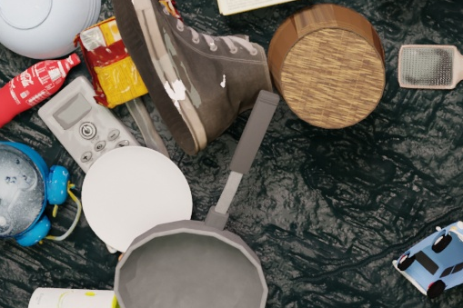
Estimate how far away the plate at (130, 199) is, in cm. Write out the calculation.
Opposite edges: (85, 217), (180, 169)
True span ≈ 12.8 cm
Span in the image = √((180 - 85)² + (217 - 169)²) = 106 px
Focal length ≈ 830 px
Depth = focal length × true span / span in the image = 830 × 12.8 / 106 = 100.2 cm
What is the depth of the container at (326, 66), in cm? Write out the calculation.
Opposite edges: (325, 3), (325, 128)
True span ≈ 13.3 cm
Span in the image = 128 - 3 = 125 px
Depth = focal length × true span / span in the image = 830 × 13.3 / 125 = 88.3 cm
